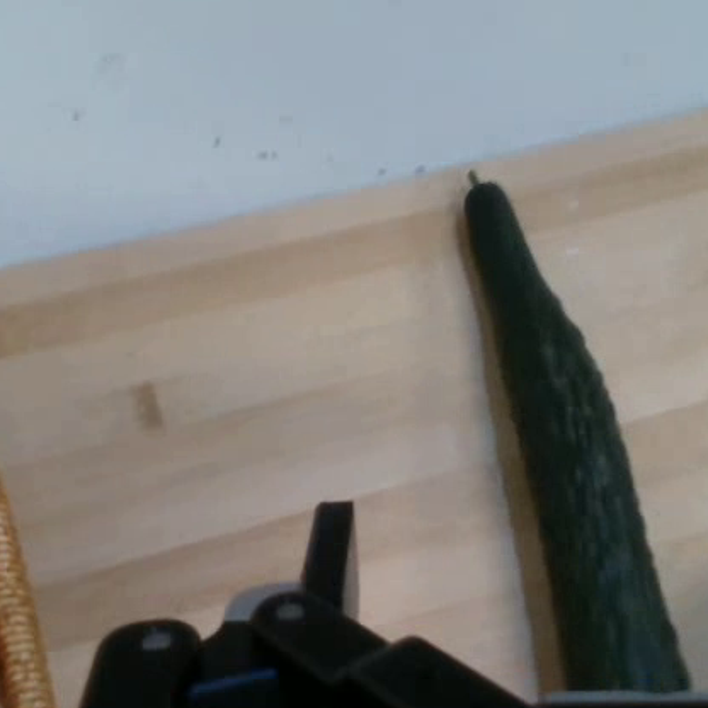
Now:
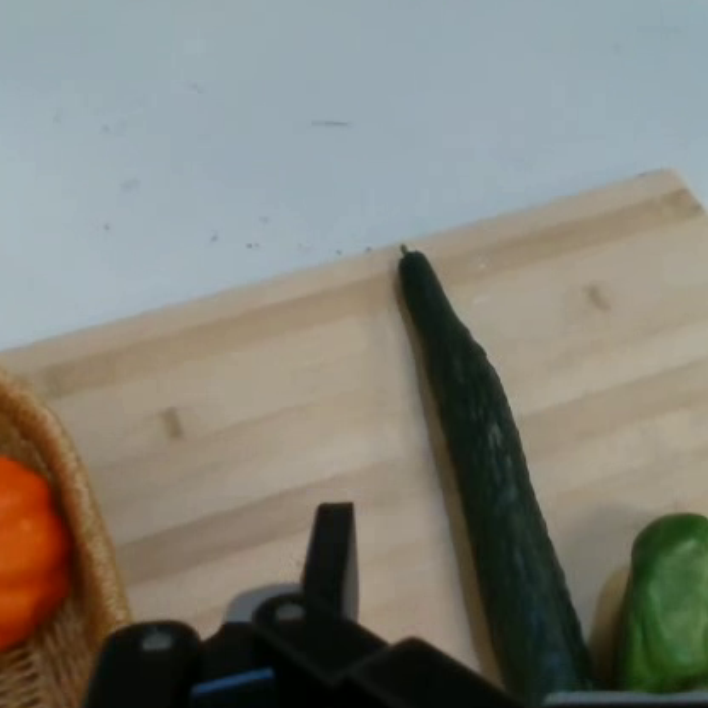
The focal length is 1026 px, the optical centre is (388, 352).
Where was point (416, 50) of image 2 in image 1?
out of view
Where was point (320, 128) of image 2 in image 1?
[363, 0]
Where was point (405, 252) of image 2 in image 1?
[475, 182]
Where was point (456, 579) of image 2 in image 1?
[532, 660]
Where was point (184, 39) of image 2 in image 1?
out of view
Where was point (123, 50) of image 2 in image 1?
out of view
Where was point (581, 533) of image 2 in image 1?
[704, 601]
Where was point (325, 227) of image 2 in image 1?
[365, 136]
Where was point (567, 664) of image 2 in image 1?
out of view
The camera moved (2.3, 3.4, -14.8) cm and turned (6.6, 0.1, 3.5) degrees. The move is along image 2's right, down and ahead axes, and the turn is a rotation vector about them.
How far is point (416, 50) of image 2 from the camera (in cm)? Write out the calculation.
In image 1: out of view, so can't triangulate
Estimated depth ≈ 75.5 cm
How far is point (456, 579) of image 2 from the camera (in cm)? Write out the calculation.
In image 1: (532, 660)
Lens distortion: small
Corrected for the turn = (532, 660) rotated by (-6.6, -0.1, -3.5) degrees = (559, 784)
Parallax in y = 784 - 579 = 205 px
Pixels from centre = 784 - 352 = 432 px
Depth = (focal length * move down - pixels from centre * move ahead) / parallax = (1026 * 3.4 - 432 * (-14.8)) / 205 = (3488.4 - (-6393.6)) / 205 = 9882 / 205 = 48.2 cm
